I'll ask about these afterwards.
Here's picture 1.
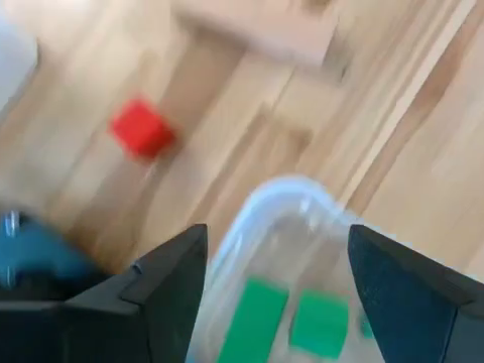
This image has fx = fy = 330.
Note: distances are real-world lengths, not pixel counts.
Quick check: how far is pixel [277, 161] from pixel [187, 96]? 8.3 cm
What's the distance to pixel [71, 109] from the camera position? 25.6 cm
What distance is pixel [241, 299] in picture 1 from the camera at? 21.1 cm
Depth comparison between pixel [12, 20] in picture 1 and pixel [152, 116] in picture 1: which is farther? pixel [12, 20] in picture 1
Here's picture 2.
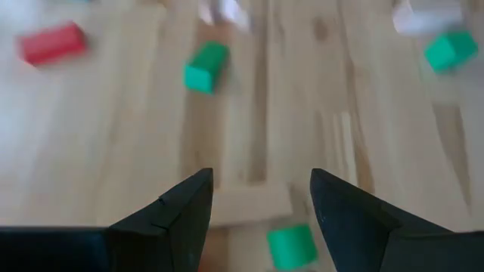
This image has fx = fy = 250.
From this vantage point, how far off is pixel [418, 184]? 23.9 cm
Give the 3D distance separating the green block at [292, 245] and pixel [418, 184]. 14.6 cm
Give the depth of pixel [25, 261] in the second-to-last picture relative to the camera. 22.6 cm
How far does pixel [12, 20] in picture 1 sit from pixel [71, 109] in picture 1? 9.5 cm
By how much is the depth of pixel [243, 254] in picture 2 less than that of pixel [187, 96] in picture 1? 3.3 cm
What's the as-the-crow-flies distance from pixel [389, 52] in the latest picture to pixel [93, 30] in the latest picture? 35.7 cm
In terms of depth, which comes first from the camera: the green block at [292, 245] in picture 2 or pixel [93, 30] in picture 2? the green block at [292, 245] in picture 2
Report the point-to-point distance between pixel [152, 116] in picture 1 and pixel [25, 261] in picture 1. 13.2 cm
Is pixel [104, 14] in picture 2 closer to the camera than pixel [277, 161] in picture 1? no
